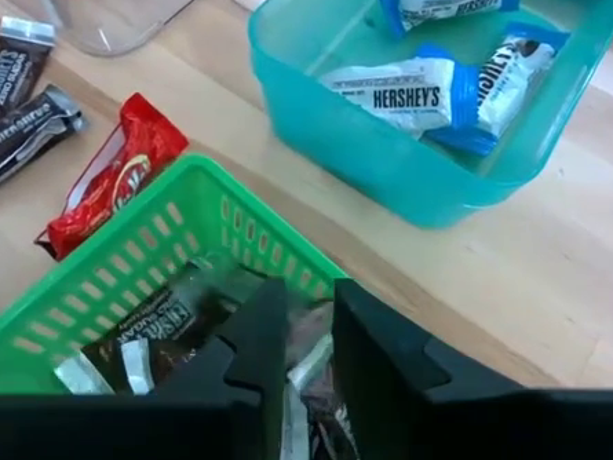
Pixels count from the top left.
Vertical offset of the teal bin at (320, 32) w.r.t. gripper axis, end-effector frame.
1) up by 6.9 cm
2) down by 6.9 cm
1
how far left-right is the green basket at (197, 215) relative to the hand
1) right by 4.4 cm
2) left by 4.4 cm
2
